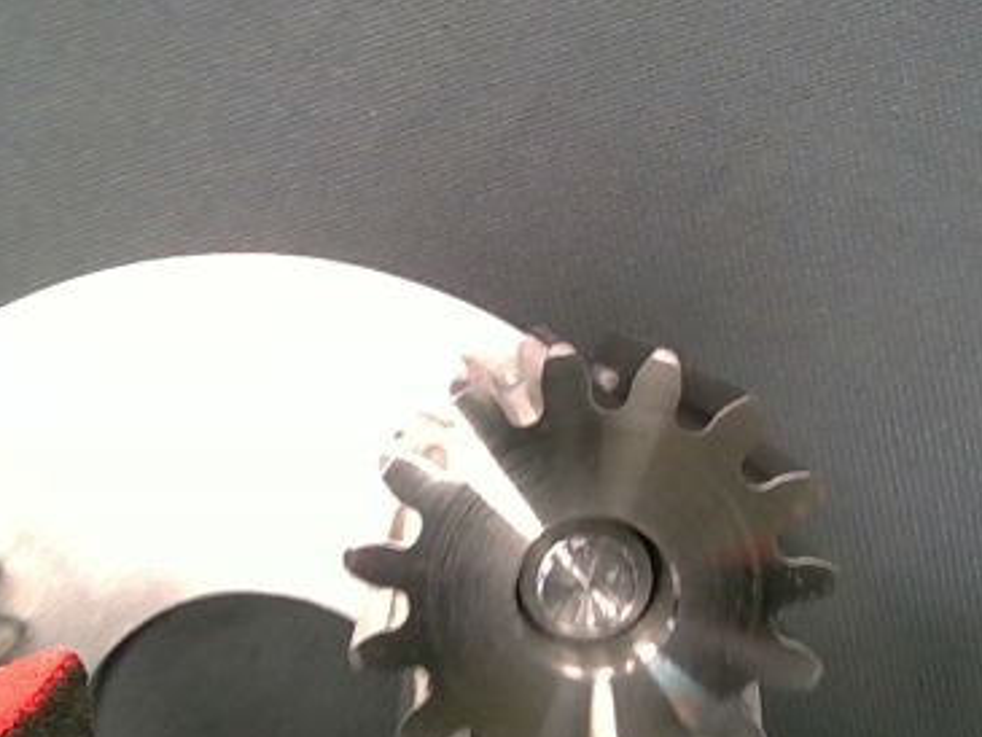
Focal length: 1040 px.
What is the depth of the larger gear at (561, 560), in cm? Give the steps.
Physical size ≈ 4.5 cm
Opposite edges: (401, 447), (755, 697)
Apparent size = √((755 − 401)² + (697 − 447)²) = 433 px
Distance from the camera = focal length × physical size ÷ apparent size = 1040 × 4.5 ÷ 433 = 10.8 cm
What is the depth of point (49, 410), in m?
0.13
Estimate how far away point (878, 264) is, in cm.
14.4
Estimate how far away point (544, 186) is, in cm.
13.8
